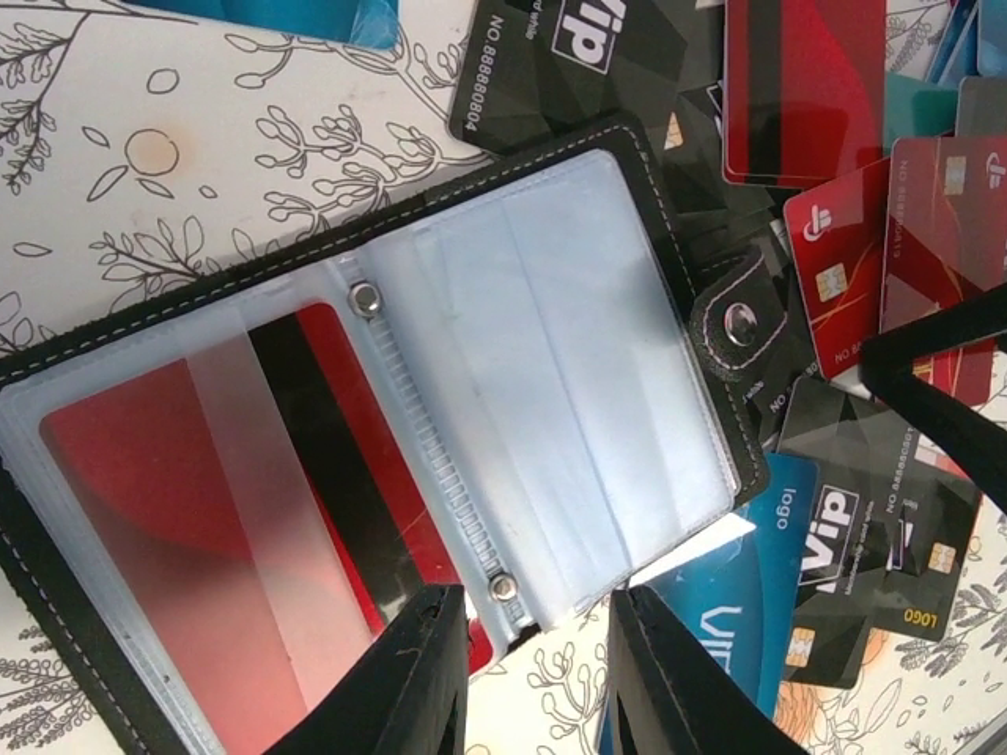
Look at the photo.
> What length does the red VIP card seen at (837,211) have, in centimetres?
5.6 cm
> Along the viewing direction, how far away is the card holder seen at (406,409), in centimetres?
14.1 cm
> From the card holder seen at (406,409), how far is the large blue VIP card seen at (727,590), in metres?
0.104 m
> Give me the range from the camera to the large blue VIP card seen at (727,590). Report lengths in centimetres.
18.4 cm
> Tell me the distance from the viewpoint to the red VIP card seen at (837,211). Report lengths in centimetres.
19.0 cm
